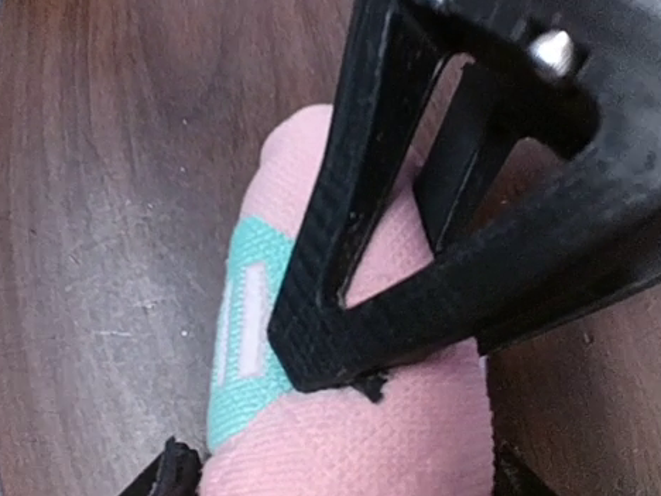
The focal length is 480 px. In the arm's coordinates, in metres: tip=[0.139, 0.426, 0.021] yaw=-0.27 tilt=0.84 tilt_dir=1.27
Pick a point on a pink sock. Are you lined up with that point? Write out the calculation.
Pink sock: at (329, 472)
Where the gripper would land if lowered vertically: (334, 468)
Error right in the picture: about -0.002 m
Error up in the picture: about 0.003 m
Picture right, in the arm's axes = (cos(yaw), sin(yaw)) = (cos(-0.27), sin(-0.27)) = (0.964, -0.267)
Picture up, in the arm's axes = (-sin(yaw), cos(yaw)) = (0.267, 0.964)
Move = error right * picture right + error up * picture up = -0.002 * (0.964, -0.267) + 0.003 * (0.267, 0.964) = (-0.001, 0.003) m
New position = tip + move = (0.139, 0.426) + (-0.001, 0.003) = (0.138, 0.429) m
Distance to move = sqrt((-0.001)^2 + 0.003^2) = 0.003 m
Lined up (within 0.02 m)? 0.003 < 0.02, so yes
